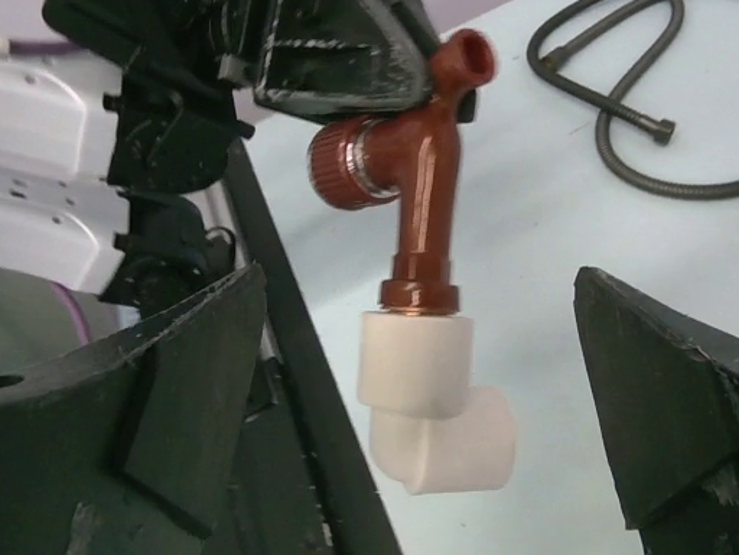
A scan reads the image's pixels row by row starting from the bottom. Which does it reach first, the copper faucet or the white elbow fitting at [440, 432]?
Answer: the white elbow fitting
A scanner reads this picture one horizontal line at a time, beginning with the bottom line. Which of the white elbow fitting or the copper faucet does it reach first?
Answer: the white elbow fitting
